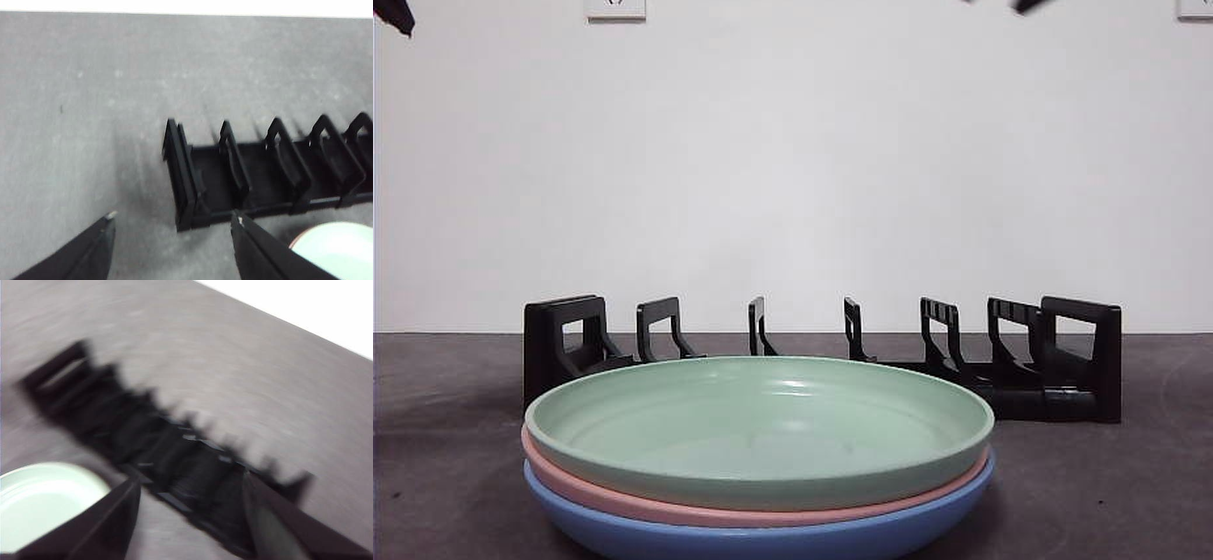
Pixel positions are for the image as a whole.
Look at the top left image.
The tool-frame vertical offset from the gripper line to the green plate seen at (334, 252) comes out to 173 mm down.
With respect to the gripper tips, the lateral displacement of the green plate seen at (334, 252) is 199 mm right.
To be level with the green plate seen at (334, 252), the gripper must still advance 189 mm.
